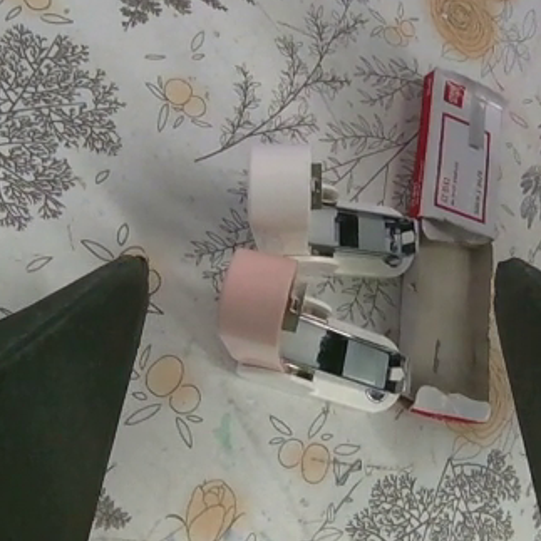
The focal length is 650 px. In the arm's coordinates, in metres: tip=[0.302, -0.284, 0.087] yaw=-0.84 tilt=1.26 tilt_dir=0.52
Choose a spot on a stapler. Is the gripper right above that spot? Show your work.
Stapler: pixel (258, 300)
Where the gripper would land: (295, 276)
Gap right in the picture ~ -0.007 m
Gap up in the picture ~ -0.006 m
Picture right, in the arm's axes = (cos(yaw), sin(yaw)) = (cos(-0.84), sin(-0.84)) = (0.667, -0.745)
Picture up, in the arm's axes = (-sin(yaw), cos(yaw)) = (0.745, 0.667)
Move = gap right * picture right + gap up * picture up = -0.007 * (0.667, -0.745) + (-0.006) * (0.745, 0.667) = (-0.009, 0.001) m
New position = tip + move = (0.302, -0.284) + (-0.009, 0.001) = (0.293, -0.283) m
Length of the move = sqrt((-0.009)**2 + 0.001**2) = 0.009 m
Lined up (within 0.02 m)? 0.009 < 0.02, so yes
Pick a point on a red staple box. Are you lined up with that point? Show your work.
Red staple box: pixel (456, 149)
Where the gripper would land: (295, 276)
Gap right in the picture ~ 0.102 m
Gap up in the picture ~ 0.071 m
Picture right, in the arm's axes = (cos(yaw), sin(yaw)) = (cos(-0.84), sin(-0.84)) = (0.667, -0.745)
Picture up, in the arm's axes = (-sin(yaw), cos(yaw)) = (0.745, 0.667)
Move = gap right * picture right + gap up * picture up = 0.102 * (0.667, -0.745) + 0.071 * (0.745, 0.667) = (0.121, -0.029) m
New position = tip + move = (0.302, -0.284) + (0.121, -0.029) = (0.423, -0.313) m
Length of the move = sqrt(0.121**2 + (-0.029)**2) = 0.124 m
Lined up (within 0.02 m)? 0.124 >= 0.02, so no
